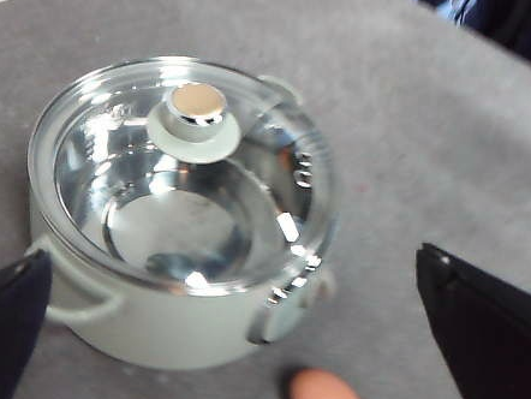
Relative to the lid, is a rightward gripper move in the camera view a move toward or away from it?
away from
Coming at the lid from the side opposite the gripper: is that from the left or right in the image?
left
